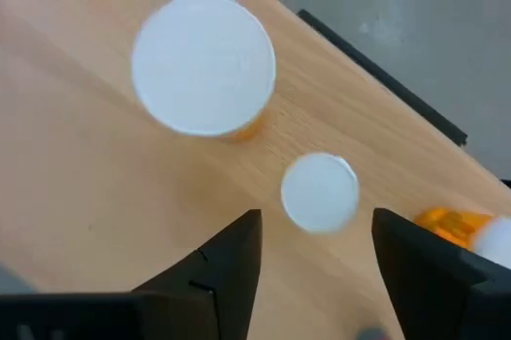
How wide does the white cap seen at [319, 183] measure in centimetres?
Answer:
2.6
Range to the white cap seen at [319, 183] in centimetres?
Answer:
10.9
